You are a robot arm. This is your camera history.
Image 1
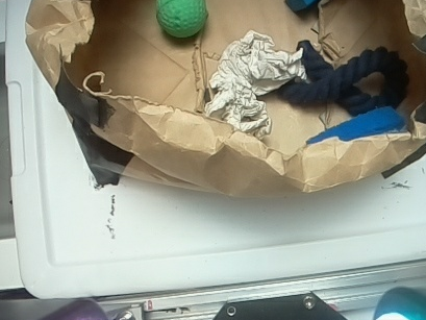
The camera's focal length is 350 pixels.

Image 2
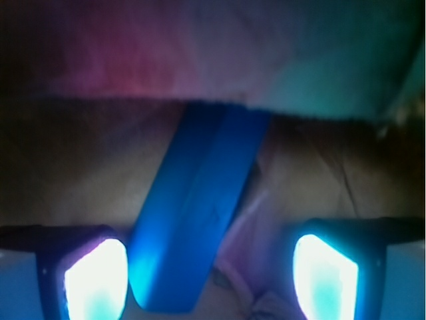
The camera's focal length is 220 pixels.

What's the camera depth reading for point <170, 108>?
9.1 cm
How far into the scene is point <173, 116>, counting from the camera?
9.1 cm
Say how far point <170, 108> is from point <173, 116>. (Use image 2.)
0.4 cm
